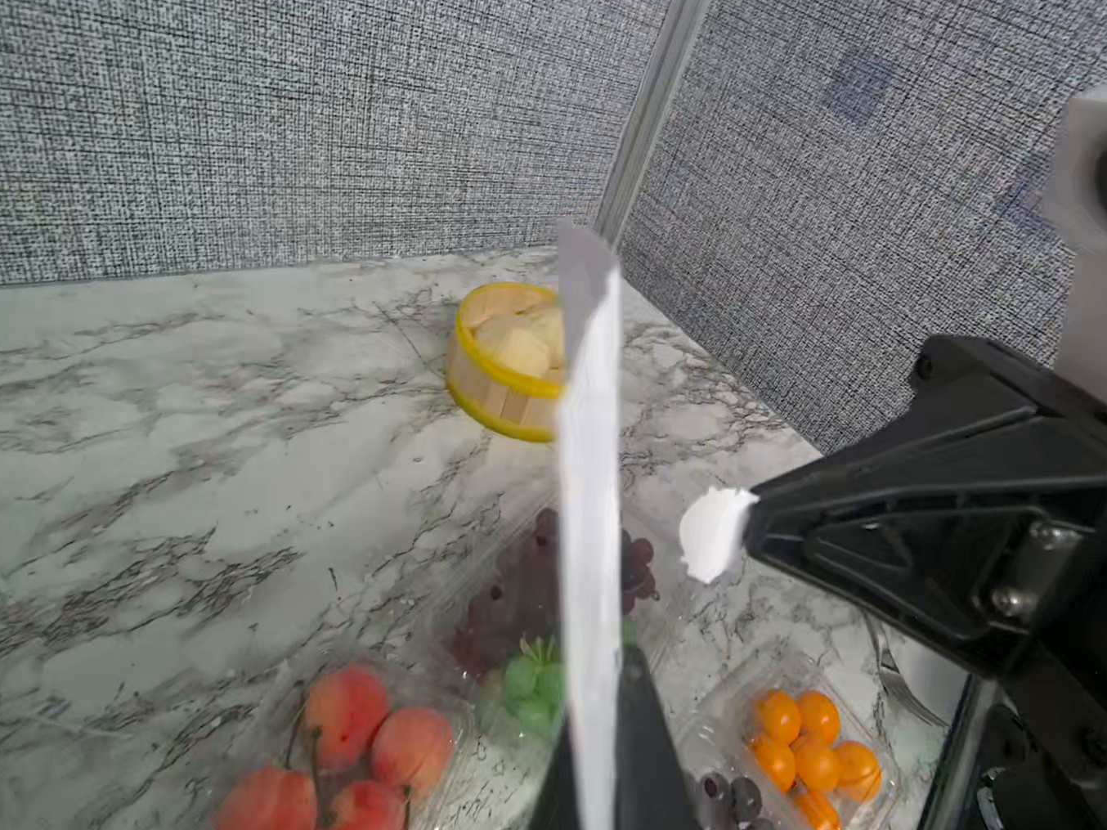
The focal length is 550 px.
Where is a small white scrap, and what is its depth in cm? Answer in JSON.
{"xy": [709, 534], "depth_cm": 12.5}
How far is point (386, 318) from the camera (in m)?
0.558
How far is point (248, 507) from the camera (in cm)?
36.5
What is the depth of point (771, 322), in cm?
76.8
